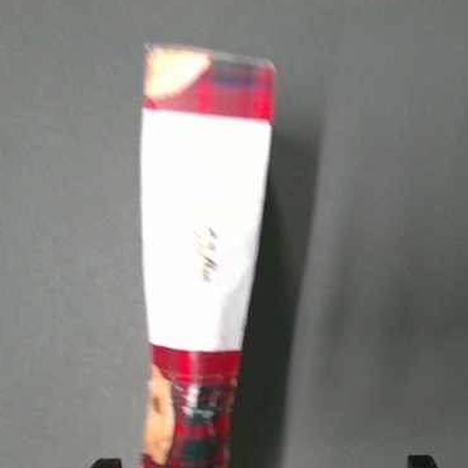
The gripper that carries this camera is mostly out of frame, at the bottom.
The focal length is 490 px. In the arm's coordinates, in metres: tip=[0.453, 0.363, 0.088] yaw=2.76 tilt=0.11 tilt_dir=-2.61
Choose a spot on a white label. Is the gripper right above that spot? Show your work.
White label: pixel (202, 163)
Spot straight below the gripper: (261, 393)
Offset right in the image ≈ -0.017 m
Offset up in the image ≈ 0.098 m
Image right, in the arm's axes = (cos(yaw), sin(yaw)) = (cos(2.76), sin(2.76)) = (-0.928, 0.372)
Image up, in the arm's axes = (-sin(yaw), cos(yaw)) = (-0.372, -0.928)
Move = offset right × image right + offset up × image up = -0.017 × (-0.928, 0.372) + 0.098 × (-0.372, -0.928) = (-0.021, -0.097) m
New position = tip + move = (0.453, 0.363) + (-0.021, -0.097) = (0.432, 0.266) m
Distance to move = √((-0.021)² + (-0.097)²) = 0.099 m
Lined up (within 0.02 m)? 0.099 ≥ 0.02, so no
